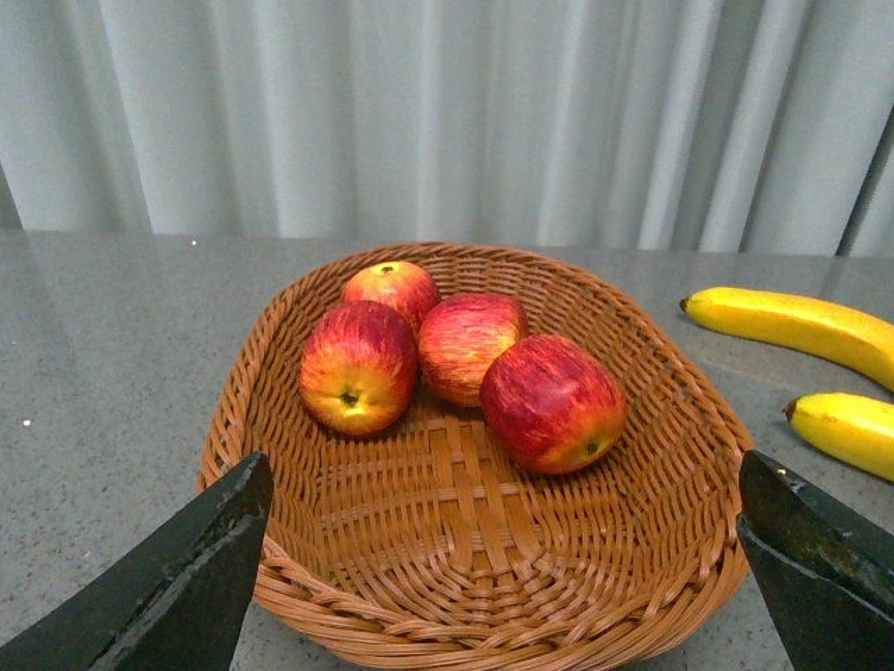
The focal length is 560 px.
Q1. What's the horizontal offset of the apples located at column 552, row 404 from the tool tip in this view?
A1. For the apples located at column 552, row 404: 4.1 cm to the right.

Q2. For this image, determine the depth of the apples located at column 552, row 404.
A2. 26.3 cm, roughly.

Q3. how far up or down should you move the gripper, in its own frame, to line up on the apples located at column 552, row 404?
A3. For the arm to point straight at the apples located at column 552, row 404, its up/down shift in the gripper's own frame is 8.7 cm down.

